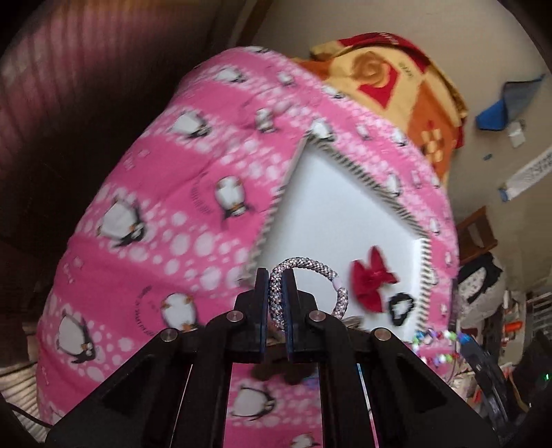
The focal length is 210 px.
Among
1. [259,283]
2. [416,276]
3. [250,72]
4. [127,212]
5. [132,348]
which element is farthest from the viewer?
[416,276]

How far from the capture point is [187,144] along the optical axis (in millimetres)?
221

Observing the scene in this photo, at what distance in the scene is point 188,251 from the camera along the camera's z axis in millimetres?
196

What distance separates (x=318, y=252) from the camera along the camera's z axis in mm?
264

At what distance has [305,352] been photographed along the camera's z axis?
0.065 metres

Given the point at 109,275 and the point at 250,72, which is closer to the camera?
the point at 109,275

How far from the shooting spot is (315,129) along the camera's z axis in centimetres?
34.0

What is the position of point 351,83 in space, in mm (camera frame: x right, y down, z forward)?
(194, -354, 418)

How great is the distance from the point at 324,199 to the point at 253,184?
0.107 m

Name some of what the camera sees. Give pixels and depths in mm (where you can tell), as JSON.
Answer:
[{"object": "white tray", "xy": [320, 206], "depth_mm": 290}, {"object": "braided pink-grey hair tie", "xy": [312, 267]}]

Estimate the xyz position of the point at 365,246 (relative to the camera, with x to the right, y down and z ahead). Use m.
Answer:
(0.142, 0.031, 0.306)

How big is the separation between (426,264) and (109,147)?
0.654 m

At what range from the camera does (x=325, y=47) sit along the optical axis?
1.519 ft

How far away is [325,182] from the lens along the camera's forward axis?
0.309m

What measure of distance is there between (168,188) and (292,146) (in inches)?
7.53

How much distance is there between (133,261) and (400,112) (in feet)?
2.060

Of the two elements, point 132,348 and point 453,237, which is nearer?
point 132,348

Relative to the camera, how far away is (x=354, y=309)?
261mm
